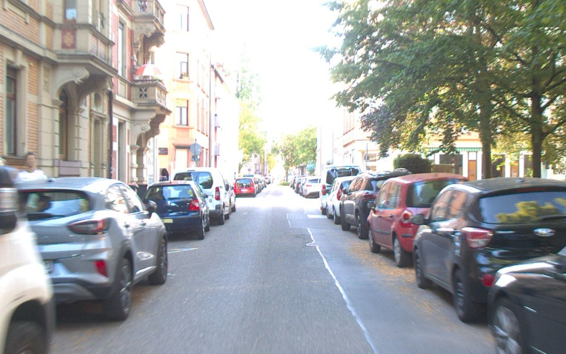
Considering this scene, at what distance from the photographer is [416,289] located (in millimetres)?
9467

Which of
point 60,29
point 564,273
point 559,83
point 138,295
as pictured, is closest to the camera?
point 564,273

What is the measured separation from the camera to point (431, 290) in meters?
9.48

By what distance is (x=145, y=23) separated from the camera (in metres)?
28.7

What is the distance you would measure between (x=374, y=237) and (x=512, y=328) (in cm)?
912

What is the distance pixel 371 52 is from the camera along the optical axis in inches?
1116

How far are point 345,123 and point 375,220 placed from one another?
44.9m

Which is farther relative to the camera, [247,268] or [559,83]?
[559,83]

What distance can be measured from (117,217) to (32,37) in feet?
37.2

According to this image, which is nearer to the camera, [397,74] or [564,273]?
[564,273]

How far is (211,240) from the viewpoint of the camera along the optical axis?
16.5m

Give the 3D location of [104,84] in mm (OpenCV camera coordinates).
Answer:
(-5476, -2716, 20817)

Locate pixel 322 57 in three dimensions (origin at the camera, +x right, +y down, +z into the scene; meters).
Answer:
(1.38, -4.02, 23.81)

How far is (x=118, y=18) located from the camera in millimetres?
25955

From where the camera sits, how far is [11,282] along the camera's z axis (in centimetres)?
381

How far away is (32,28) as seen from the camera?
17.2 metres

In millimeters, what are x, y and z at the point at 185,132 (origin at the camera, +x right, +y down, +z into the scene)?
(-7139, -3071, 49626)

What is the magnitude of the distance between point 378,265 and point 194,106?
39472 millimetres

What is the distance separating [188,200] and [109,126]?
916cm

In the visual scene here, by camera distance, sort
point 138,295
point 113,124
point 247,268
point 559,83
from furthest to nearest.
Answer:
point 113,124, point 559,83, point 247,268, point 138,295

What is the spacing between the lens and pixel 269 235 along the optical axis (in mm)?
17485

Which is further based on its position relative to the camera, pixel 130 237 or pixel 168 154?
pixel 168 154

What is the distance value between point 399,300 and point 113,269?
363cm
